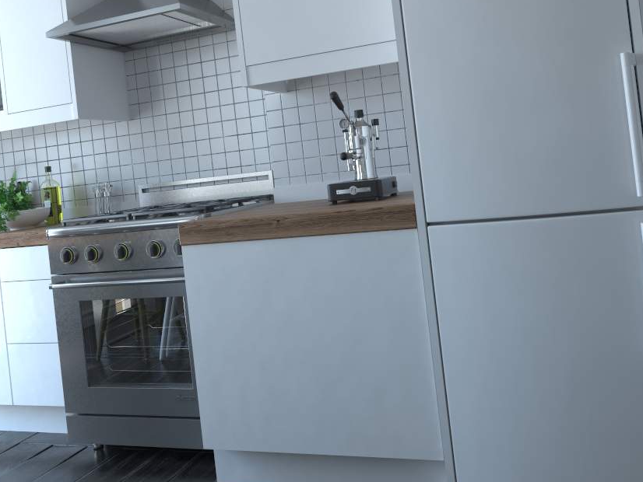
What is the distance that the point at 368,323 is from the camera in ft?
6.76

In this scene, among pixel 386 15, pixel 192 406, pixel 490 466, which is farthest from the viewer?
pixel 192 406

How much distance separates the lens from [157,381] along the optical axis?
256 centimetres

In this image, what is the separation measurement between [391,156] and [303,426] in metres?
1.07

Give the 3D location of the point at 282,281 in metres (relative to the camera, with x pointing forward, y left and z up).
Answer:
(2.14, 0.12, -0.12)

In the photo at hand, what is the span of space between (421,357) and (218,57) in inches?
66.9

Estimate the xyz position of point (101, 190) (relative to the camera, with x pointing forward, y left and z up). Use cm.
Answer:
(321, 104, 24)

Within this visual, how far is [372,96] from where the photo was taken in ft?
8.74

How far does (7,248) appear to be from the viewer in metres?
2.92

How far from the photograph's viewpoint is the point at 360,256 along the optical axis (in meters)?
2.04

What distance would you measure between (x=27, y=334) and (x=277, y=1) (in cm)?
175

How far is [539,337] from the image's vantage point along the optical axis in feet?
6.16

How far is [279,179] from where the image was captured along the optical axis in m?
2.84

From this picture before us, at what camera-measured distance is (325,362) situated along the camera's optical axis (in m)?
2.13

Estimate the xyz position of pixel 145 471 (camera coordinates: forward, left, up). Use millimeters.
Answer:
(2542, 627, -816)

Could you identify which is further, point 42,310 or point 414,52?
point 42,310

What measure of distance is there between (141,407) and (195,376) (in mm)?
435

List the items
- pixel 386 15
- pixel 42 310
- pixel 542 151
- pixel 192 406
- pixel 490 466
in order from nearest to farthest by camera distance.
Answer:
pixel 542 151 → pixel 490 466 → pixel 386 15 → pixel 192 406 → pixel 42 310

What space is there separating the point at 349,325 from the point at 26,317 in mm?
1577

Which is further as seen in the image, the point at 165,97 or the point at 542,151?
the point at 165,97

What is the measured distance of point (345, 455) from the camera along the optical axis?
87.4 inches

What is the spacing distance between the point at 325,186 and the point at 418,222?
868mm

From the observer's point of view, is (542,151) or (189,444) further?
(189,444)
